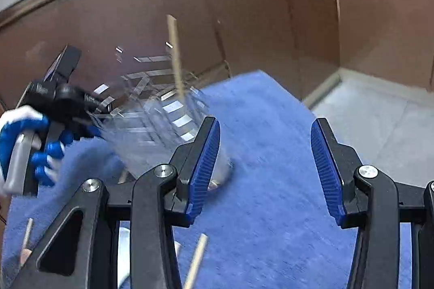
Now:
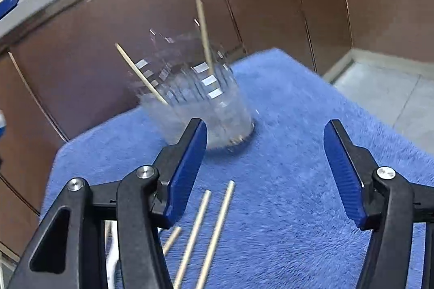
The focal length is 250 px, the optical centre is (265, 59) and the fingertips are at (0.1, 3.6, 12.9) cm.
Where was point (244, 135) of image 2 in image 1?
[220, 180]
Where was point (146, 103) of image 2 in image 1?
[109, 132]
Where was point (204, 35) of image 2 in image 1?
[175, 57]
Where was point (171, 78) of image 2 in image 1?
[138, 104]
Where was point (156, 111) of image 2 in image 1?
[121, 139]
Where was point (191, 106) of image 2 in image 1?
[162, 135]
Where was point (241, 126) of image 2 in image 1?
[217, 169]
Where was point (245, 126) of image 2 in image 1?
[221, 169]
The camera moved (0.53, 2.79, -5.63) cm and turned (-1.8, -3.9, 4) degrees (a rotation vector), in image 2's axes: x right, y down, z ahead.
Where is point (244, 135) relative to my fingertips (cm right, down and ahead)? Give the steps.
Same point in image 1: (220, 180)
Lens distortion: too large to triangulate
Depth by eye: about 33.5 cm
Right of the camera: about -2.9 cm
Down from the camera: about 10.6 cm
Offset = (right, down, depth) - fingertips = (-2.9, 10.6, 33.5) - (0.1, 3.6, 12.9) = (-3.0, 7.0, 20.6) cm
If I closed now, would that point be between the fingertips? no
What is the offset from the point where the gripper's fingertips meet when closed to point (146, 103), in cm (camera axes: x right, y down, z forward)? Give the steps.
Same point in image 1: (109, 132)
Lens distortion: too large to triangulate
Depth by eye: about 31.2 cm
Right of the camera: about -16.4 cm
Down from the camera: about 6.1 cm
Offset = (right, down, depth) - fingertips = (-16.4, 6.1, 31.2) - (0.1, 3.6, 12.9) = (-16.5, 2.5, 18.3) cm
If I closed now, would that point be between the fingertips? no
